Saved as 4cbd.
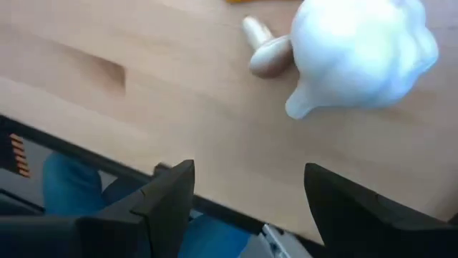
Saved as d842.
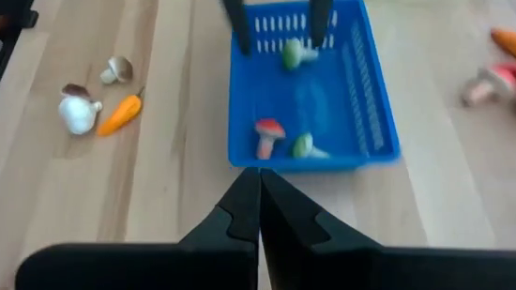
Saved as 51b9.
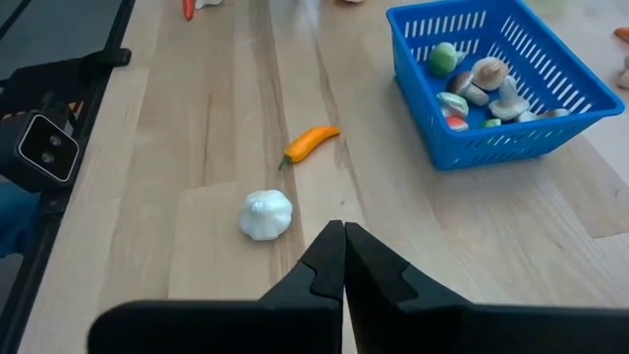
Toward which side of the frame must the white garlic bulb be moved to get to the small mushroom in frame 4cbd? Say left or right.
Left
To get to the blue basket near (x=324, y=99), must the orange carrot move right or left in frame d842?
Left
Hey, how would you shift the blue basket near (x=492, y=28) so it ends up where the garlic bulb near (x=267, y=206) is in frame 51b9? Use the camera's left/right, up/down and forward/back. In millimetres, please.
193mm left; 156mm down; 81mm back
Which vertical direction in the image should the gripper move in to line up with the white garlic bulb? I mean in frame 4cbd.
Up
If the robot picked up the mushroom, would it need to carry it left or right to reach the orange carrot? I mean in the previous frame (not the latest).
Right
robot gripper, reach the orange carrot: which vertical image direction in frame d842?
Up
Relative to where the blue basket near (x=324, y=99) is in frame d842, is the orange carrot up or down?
Up
